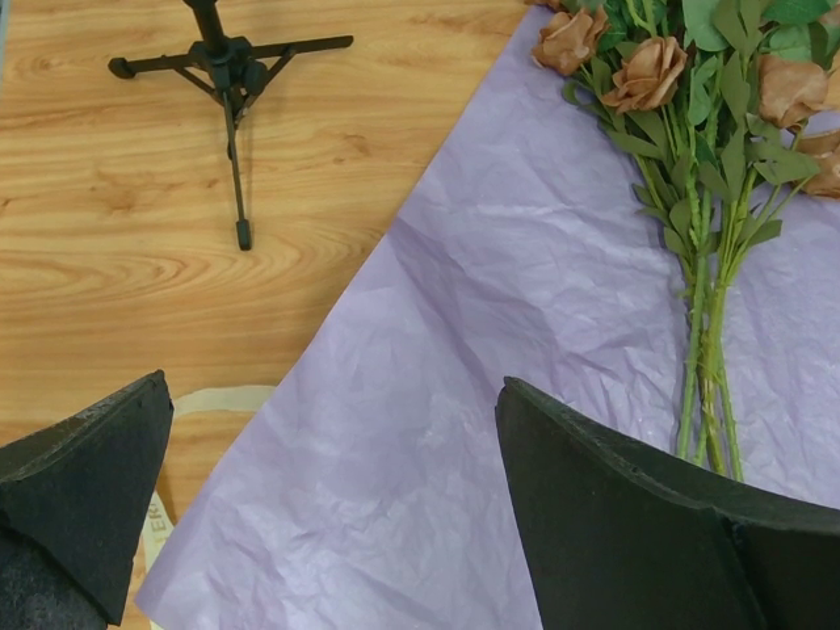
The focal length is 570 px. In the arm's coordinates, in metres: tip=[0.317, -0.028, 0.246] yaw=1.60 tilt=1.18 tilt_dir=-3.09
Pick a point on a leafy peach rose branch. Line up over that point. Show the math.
Leafy peach rose branch: pixel (701, 72)
Going straight down, the gripper lands at: (353, 442)
Gap right in the image ≈ 0.224 m
Gap up in the image ≈ 0.231 m
Image right, in the arm's axes = (cos(yaw), sin(yaw)) = (cos(1.60), sin(1.60)) = (-0.029, 1.000)
Image up, in the arm's axes = (-sin(yaw), cos(yaw)) = (-1.000, -0.029)
Move = gap right × image right + gap up × image up = 0.224 × (-0.029, 1.000) + 0.231 × (-1.000, -0.029) = (-0.237, 0.217) m
New position = tip + move = (0.317, -0.028) + (-0.237, 0.217) = (0.080, 0.189) m
Length of the move = √((-0.237)² + 0.217²) = 0.321 m
Lined up already (within 0.02 m)? 0.321 ≥ 0.02, so no
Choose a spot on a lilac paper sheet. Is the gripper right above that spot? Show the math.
Lilac paper sheet: pixel (345, 532)
Going straight down, the gripper lands at: (353, 442)
Gap right in the image ≈ -0.004 m
Gap up in the image ≈ -0.047 m
Image right, in the arm's axes = (cos(yaw), sin(yaw)) = (cos(1.60), sin(1.60)) = (-0.029, 1.000)
Image up, in the arm's axes = (-sin(yaw), cos(yaw)) = (-1.000, -0.029)
Move = gap right × image right + gap up × image up = -0.004 × (-0.029, 1.000) + (-0.047) × (-1.000, -0.029) = (0.047, -0.003) m
New position = tip + move = (0.317, -0.028) + (0.047, -0.003) = (0.364, -0.031) m
Length of the move = √(0.047² + (-0.003)²) = 0.047 m
Lined up (within 0.02 m)? 0.047 ≥ 0.02, so no
